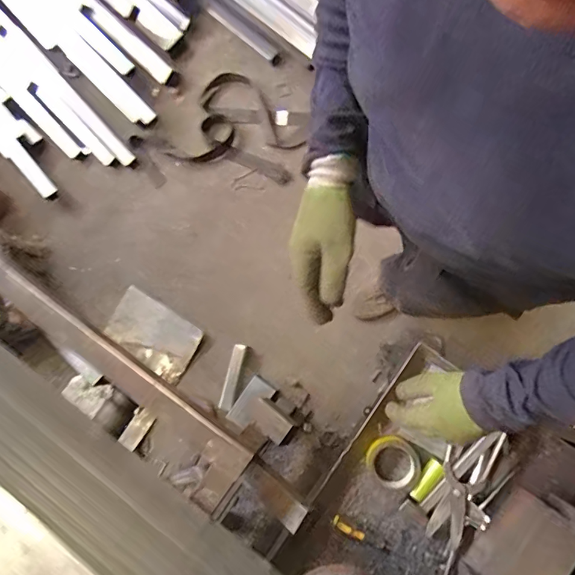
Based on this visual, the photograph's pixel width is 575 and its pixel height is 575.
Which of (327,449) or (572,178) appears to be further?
(327,449)

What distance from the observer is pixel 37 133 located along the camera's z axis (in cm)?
172.0

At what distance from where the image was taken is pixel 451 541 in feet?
2.78

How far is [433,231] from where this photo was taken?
1.304 ft

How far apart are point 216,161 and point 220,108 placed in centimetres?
19.4

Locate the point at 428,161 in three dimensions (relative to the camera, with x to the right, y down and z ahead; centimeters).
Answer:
(9.9, -8.9, 31.8)

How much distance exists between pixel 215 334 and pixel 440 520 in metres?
0.85

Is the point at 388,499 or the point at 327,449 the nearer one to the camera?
the point at 388,499

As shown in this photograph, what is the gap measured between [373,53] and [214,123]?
1.38 metres

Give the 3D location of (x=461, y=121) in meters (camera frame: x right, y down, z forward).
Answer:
(0.099, -0.094, 0.257)

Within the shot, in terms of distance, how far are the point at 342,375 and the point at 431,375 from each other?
33.26 inches

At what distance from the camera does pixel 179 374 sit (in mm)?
1462

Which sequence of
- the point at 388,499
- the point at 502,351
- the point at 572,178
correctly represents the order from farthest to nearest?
the point at 502,351, the point at 388,499, the point at 572,178

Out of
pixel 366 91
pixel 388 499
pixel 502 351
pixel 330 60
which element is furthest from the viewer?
pixel 502 351

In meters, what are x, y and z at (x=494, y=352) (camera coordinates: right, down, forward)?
(0.585, 0.185, 1.282)

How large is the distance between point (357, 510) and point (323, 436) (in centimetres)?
46.1

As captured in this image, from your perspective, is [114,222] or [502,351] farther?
[114,222]

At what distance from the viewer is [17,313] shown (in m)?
1.35

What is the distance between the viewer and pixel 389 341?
1.38 metres

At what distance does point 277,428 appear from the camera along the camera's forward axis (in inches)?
36.48

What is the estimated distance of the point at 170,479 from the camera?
1.41m

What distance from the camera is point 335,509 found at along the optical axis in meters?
0.92

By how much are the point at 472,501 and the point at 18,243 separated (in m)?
1.54
